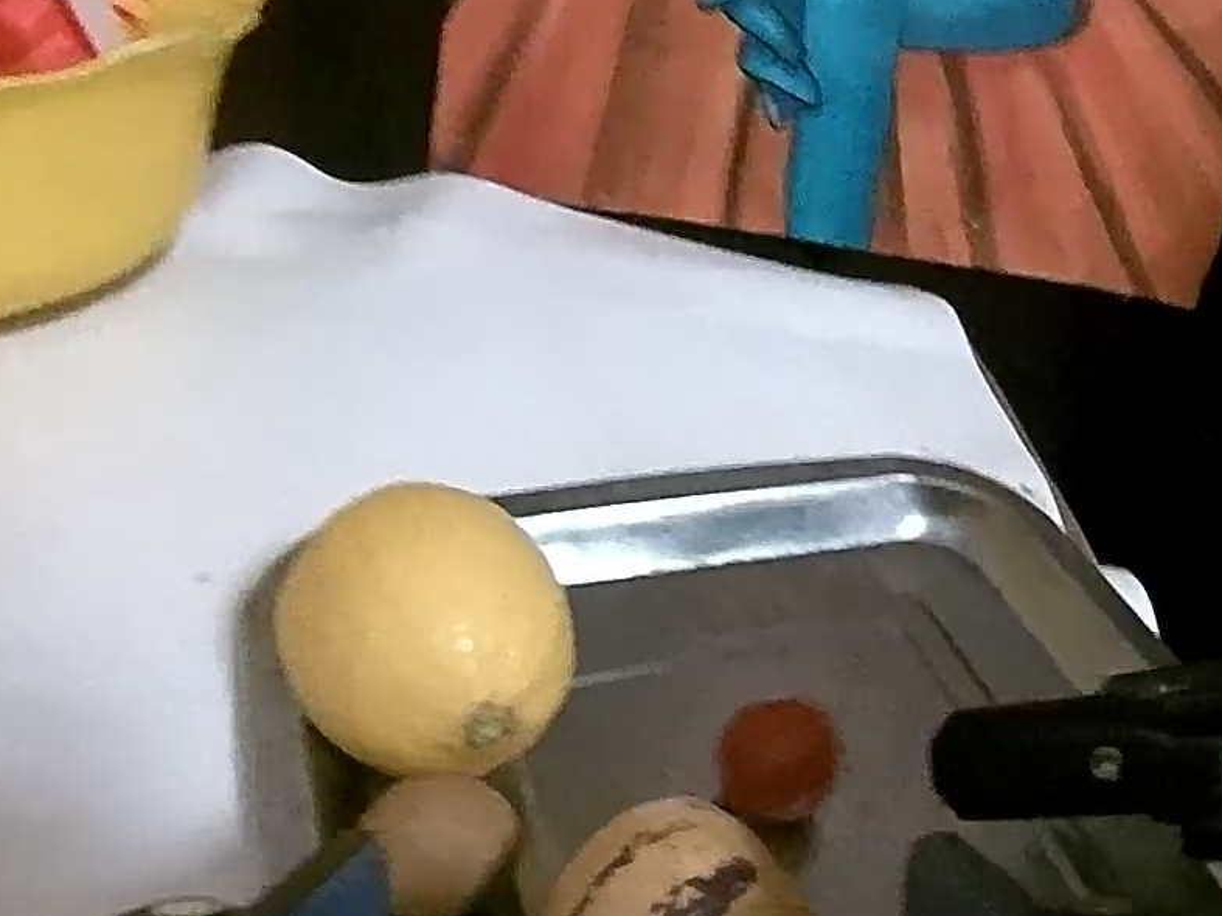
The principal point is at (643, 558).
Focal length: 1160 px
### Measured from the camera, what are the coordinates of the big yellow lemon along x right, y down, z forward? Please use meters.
(-0.038, 0.008, 0.202)

